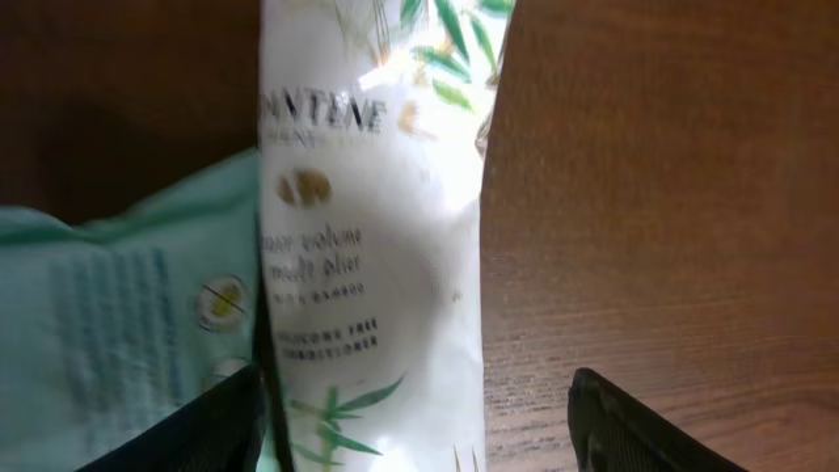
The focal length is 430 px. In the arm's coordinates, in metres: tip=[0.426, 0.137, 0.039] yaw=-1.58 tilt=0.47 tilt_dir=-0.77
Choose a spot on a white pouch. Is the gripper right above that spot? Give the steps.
White pouch: pixel (380, 66)
Spot straight below the gripper: (410, 384)
Error right in the image ≈ -0.008 m
Error up in the image ≈ 0.070 m
Image right, in the arm's axes = (cos(yaw), sin(yaw)) = (cos(-1.58), sin(-1.58)) = (-0.009, -1.000)
Image up, in the arm's axes = (-sin(yaw), cos(yaw)) = (1.000, -0.009)
Move = error right × image right + error up × image up = -0.008 × (-0.009, -1.000) + 0.070 × (1.000, -0.009) = (0.070, 0.007) m
Target = tip + move = (0.426, 0.137) + (0.070, 0.007) = (0.496, 0.144) m
Distance to move = √(0.070² + 0.007²) = 0.070 m
Lined up (within 0.02 m)? 0.070 ≥ 0.02, so no
